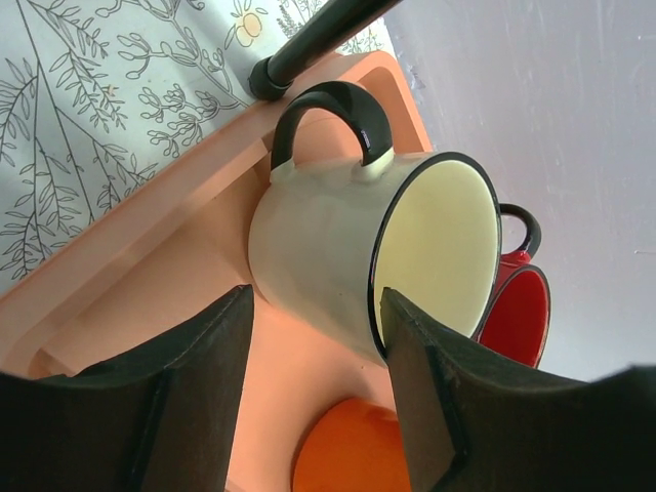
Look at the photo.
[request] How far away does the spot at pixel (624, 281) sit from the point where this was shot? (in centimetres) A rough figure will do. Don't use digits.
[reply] thirty centimetres
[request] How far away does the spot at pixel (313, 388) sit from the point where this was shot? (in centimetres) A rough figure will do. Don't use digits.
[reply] twenty-four centimetres
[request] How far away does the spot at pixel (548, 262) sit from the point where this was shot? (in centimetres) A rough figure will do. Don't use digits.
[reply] thirty-four centimetres
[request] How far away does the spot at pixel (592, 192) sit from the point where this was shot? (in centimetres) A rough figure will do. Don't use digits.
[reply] twenty-seven centimetres
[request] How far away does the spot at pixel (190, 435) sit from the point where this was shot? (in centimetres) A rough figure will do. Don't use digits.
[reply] eight centimetres
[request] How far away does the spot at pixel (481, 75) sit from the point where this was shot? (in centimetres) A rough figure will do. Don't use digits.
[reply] twenty-six centimetres
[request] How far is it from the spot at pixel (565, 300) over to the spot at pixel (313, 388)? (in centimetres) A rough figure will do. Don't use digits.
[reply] twenty-five centimetres
